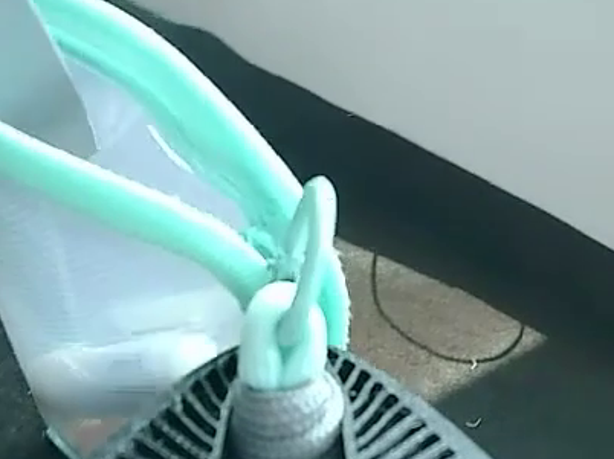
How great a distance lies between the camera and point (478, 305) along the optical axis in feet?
1.440

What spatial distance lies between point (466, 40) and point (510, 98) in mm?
48

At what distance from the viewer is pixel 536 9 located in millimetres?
407

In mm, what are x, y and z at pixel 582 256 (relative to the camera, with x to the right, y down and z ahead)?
(198, 20, 496)

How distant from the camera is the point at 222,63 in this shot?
1.871 ft

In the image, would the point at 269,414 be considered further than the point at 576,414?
No

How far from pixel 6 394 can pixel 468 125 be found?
1.072 feet

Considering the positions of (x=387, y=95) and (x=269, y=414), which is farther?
(x=387, y=95)

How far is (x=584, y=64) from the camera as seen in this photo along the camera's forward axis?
0.415 m

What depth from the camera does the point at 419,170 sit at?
0.527 metres

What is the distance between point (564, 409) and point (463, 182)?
195 millimetres

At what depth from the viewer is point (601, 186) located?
456 millimetres

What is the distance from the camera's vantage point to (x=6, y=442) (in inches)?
12.31

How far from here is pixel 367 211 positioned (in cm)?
48.2

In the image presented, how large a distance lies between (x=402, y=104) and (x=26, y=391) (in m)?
0.303

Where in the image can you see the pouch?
(96, 264)

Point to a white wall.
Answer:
(526, 34)

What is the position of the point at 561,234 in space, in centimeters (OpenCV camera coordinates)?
(18.7, 0.3, 50.9)
